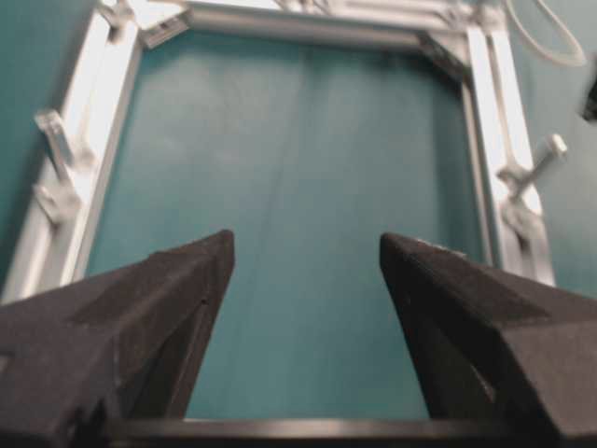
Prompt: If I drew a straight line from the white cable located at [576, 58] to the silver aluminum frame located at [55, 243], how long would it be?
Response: 425 mm

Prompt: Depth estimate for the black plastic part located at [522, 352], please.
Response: 64 mm

